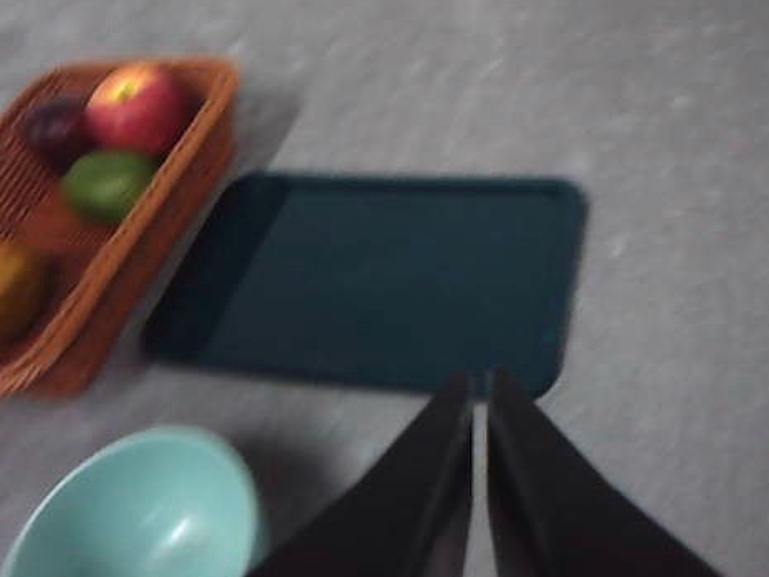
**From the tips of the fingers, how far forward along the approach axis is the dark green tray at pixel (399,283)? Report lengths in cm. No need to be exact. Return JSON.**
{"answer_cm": 31}

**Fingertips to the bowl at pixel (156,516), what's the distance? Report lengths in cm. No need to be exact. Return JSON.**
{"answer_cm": 33}

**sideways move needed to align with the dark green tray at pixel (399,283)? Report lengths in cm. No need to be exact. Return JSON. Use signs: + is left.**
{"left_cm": 5}

